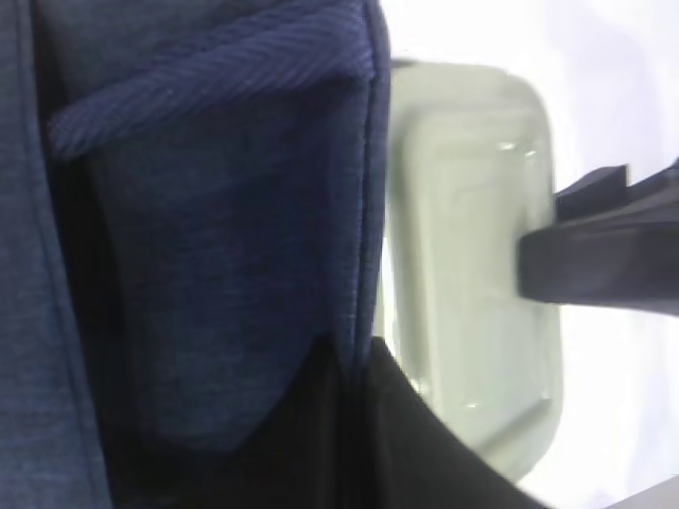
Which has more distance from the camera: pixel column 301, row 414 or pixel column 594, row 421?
Between pixel column 594, row 421 and pixel column 301, row 414, the more distant from the lens is pixel column 594, row 421.
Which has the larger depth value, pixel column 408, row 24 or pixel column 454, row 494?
Given pixel column 408, row 24 and pixel column 454, row 494, the farther one from the lens is pixel column 408, row 24.
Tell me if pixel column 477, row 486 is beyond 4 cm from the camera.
Yes.
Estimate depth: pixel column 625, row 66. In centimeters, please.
The depth of pixel column 625, row 66 is 46.7 cm.
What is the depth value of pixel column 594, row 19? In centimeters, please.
The range from the camera to pixel column 594, row 19 is 45.4 cm.
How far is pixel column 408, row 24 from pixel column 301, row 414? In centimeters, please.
Measured point to point, pixel column 408, row 24 and pixel column 301, row 414 are 33.1 cm apart.
